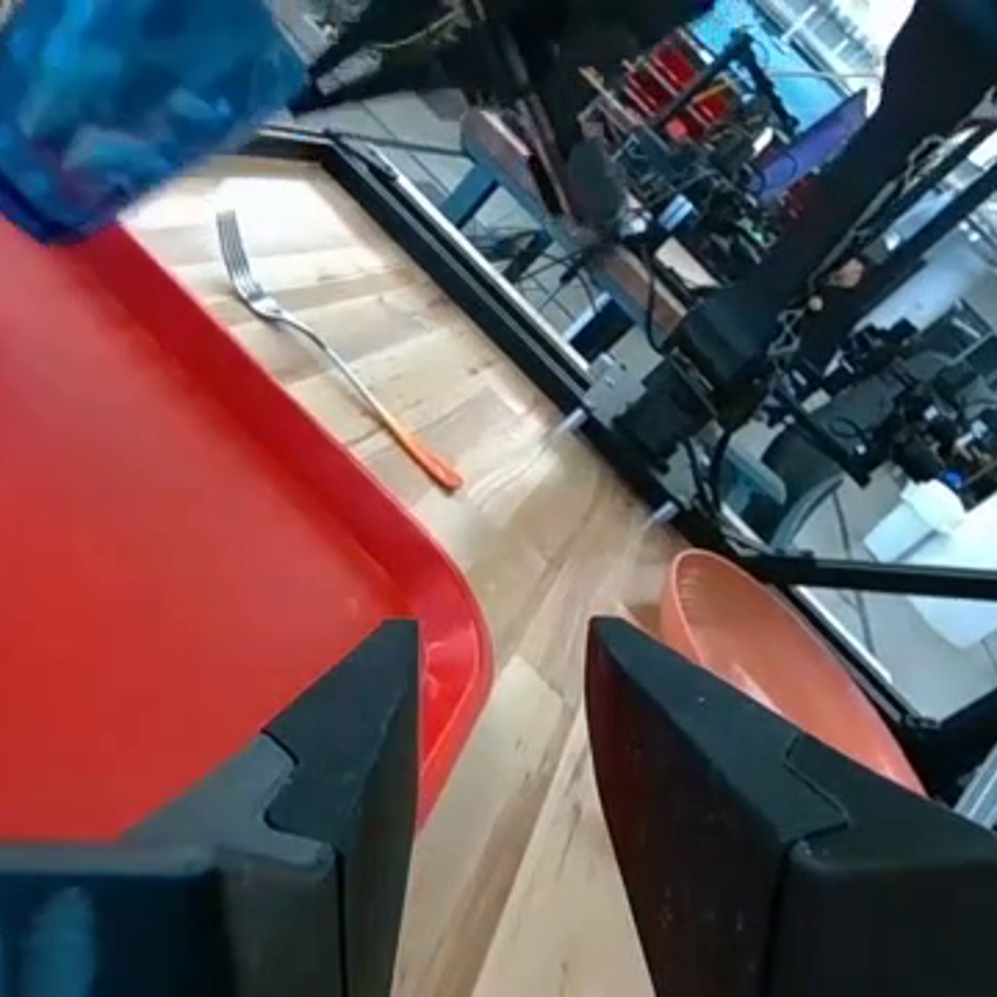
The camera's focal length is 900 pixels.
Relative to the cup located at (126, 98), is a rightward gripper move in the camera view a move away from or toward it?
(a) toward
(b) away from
(b)
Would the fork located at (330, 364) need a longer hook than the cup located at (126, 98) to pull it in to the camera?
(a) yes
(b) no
(a)
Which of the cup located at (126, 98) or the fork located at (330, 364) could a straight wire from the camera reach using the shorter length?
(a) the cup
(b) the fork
(a)
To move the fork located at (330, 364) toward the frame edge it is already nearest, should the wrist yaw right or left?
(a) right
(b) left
(a)
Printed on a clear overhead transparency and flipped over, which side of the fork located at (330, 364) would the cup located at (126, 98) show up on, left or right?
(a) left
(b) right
(b)
